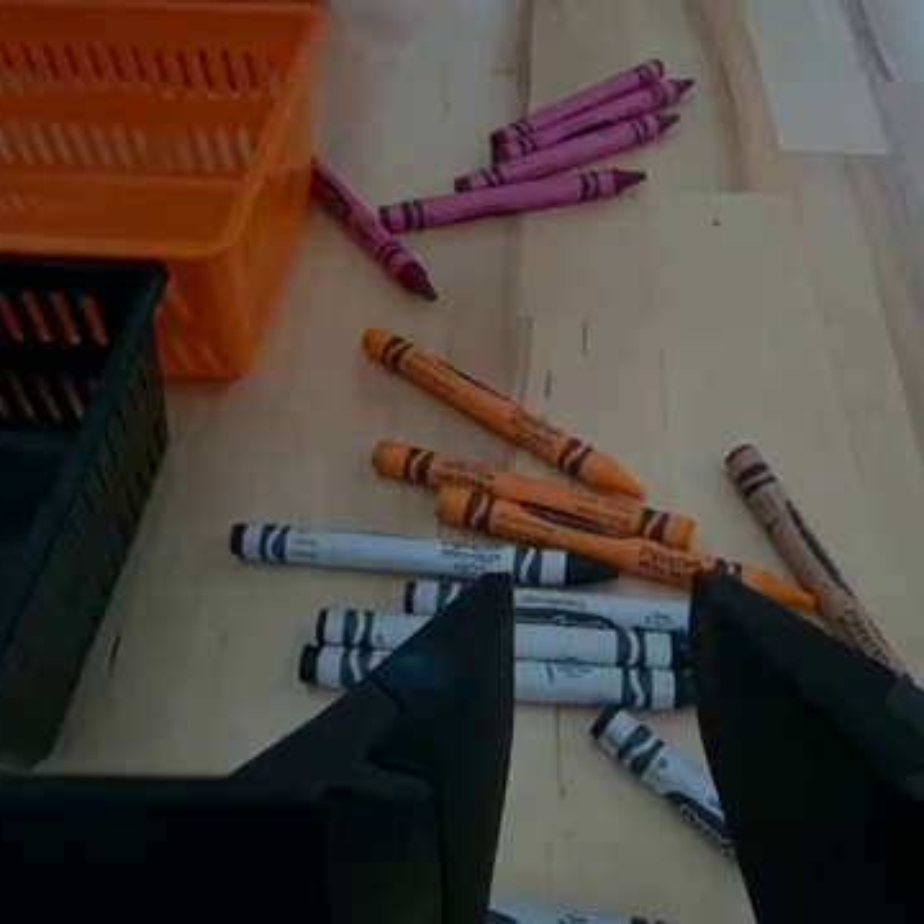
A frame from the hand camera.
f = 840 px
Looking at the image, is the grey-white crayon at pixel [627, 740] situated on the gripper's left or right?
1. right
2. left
1
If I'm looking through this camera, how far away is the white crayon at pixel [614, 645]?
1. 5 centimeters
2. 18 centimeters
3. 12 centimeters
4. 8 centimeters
2
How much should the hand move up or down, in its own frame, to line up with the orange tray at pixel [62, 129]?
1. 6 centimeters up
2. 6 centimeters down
1
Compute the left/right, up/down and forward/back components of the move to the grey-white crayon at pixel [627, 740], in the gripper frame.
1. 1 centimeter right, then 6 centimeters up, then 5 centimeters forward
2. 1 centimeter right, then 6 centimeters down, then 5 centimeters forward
2
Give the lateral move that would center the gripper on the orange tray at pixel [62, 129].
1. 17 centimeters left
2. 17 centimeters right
1
